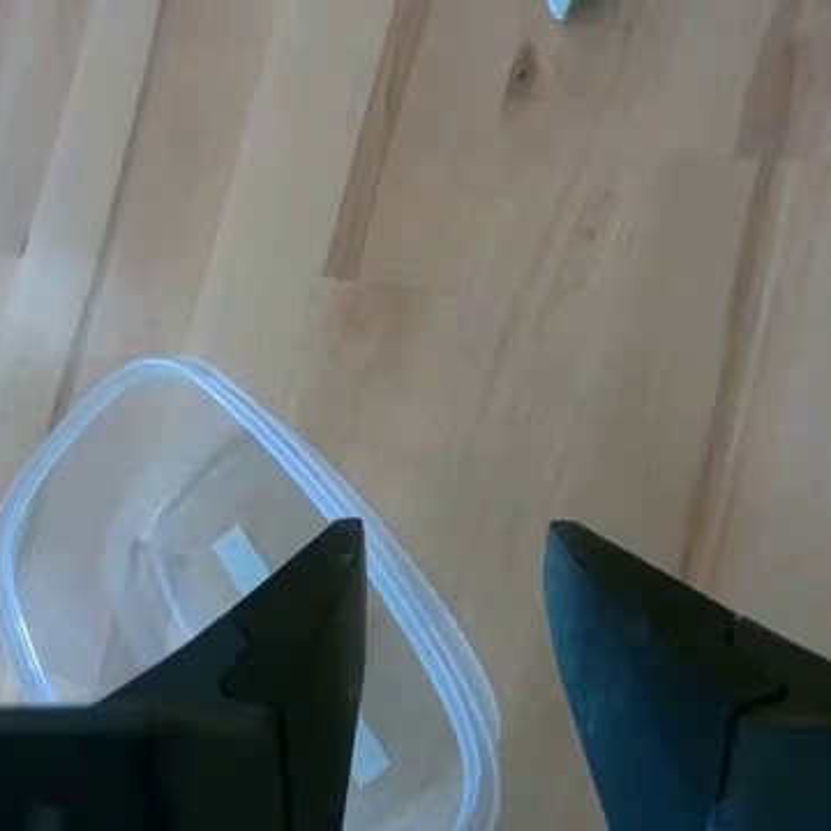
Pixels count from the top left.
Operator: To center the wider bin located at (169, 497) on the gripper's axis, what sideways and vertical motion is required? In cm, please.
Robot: It's 8.0 centimeters left and 4.7 centimeters down.
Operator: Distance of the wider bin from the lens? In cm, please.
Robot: Depth: 23.6 centimeters.
